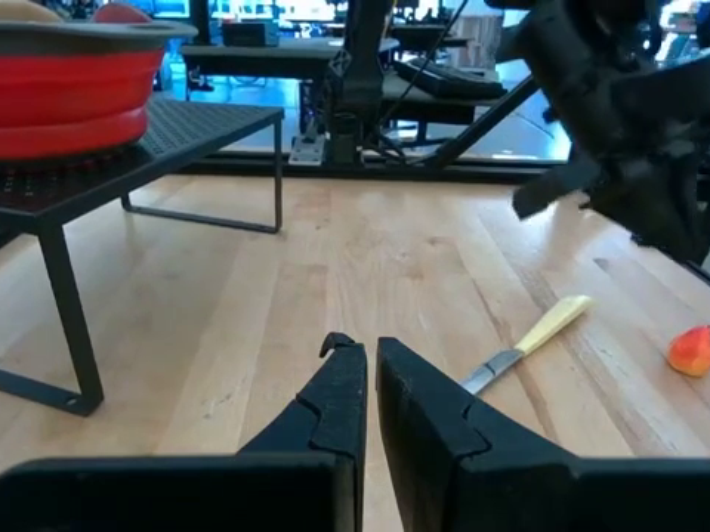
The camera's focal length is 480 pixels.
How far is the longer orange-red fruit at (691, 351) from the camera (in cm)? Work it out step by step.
Actual span ≈ 3.3 cm
Endpoints: (691, 330), (691, 376)
Span in pixels = 376 - 330 = 46 px
Depth = focal length × actual span / span in pixels = 480 × 3.3 / 46 = 34.4 cm
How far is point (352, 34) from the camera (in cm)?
62.6
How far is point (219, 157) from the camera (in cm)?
77.1
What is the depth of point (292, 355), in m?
0.358
